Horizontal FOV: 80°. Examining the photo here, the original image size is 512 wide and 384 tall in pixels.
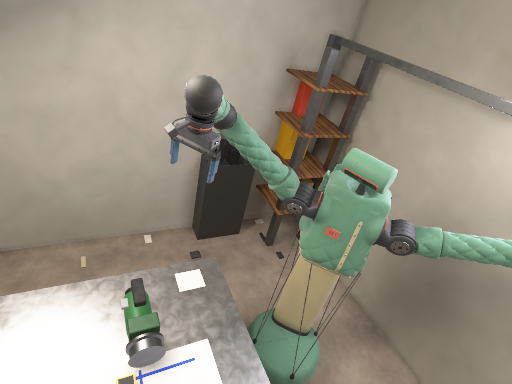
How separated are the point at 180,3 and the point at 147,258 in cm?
198.6

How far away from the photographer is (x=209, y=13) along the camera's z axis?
2.044 m

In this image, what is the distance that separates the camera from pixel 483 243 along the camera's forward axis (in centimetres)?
121.9

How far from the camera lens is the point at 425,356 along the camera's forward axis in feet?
7.328

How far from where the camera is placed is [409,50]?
2.161 meters

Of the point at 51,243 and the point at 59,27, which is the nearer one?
the point at 59,27

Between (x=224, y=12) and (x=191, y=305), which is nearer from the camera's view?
(x=191, y=305)

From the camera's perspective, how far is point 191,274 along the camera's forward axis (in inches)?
66.33

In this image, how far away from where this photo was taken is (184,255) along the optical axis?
2.805m

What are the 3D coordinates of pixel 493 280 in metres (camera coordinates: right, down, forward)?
(1.399, 0.521, 1.804)

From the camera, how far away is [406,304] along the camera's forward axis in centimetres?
234.2

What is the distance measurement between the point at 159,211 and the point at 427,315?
7.657ft

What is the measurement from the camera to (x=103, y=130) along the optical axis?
2208 mm

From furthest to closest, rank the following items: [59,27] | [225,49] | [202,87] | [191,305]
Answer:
[225,49] > [59,27] > [191,305] > [202,87]

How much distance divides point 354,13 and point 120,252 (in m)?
2.806

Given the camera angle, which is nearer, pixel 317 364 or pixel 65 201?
pixel 317 364

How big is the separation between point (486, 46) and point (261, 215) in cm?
240.8

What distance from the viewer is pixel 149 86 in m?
2.160

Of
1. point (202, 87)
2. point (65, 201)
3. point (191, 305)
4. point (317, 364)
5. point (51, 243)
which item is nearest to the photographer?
point (202, 87)

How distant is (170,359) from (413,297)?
1829 millimetres

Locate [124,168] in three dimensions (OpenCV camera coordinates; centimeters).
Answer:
(-105.2, -18.8, 245.0)

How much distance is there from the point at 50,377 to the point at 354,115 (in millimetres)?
2507

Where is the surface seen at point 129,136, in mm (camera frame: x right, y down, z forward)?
(-955, -419, 2313)
